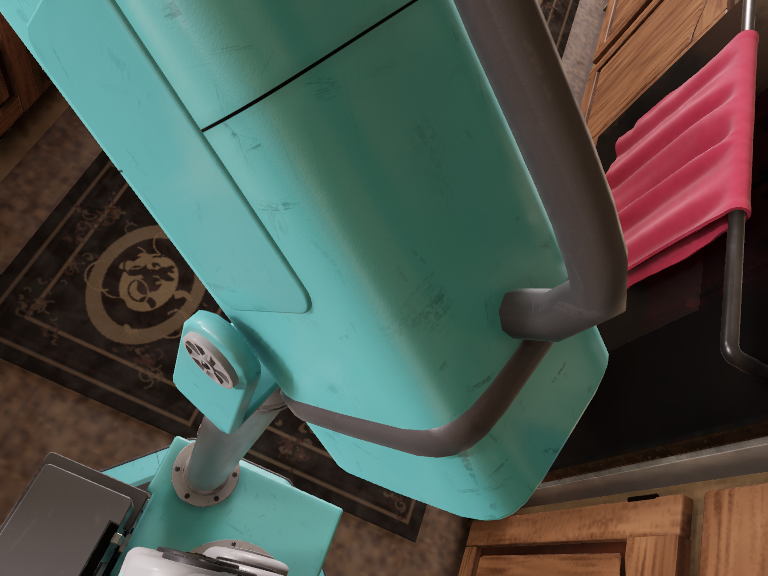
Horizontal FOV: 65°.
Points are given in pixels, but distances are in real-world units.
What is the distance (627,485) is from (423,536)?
516mm

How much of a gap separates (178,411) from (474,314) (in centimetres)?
112.9

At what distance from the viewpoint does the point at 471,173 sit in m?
0.178

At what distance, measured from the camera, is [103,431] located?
1139mm

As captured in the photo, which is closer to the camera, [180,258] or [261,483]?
[261,483]

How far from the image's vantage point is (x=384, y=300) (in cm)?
16.0

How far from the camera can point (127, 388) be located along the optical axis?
3.871 feet

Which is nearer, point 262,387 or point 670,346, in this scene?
point 262,387

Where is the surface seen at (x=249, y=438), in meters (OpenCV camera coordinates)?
(-0.105, 0.117, 0.469)

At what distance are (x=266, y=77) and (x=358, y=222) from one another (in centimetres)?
4.0

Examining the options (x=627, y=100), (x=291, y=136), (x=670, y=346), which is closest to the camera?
(x=291, y=136)

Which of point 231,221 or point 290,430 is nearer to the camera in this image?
point 231,221

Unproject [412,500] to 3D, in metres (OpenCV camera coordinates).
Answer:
(0.060, 0.450, 1.276)

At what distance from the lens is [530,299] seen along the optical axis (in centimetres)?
17.9

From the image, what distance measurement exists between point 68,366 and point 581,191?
4.021 ft

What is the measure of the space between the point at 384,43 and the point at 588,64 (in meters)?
2.171

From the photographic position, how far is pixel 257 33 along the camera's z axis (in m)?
0.134

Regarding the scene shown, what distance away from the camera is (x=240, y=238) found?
0.169 meters

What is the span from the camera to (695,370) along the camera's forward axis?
746mm

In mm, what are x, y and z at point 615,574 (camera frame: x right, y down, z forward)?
(292, 361, 759)

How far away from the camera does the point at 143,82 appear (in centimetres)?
14.7

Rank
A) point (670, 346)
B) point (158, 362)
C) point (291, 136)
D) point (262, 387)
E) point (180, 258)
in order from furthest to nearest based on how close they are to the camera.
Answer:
point (180, 258) → point (158, 362) → point (670, 346) → point (262, 387) → point (291, 136)

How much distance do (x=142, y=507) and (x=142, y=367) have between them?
48.5 centimetres
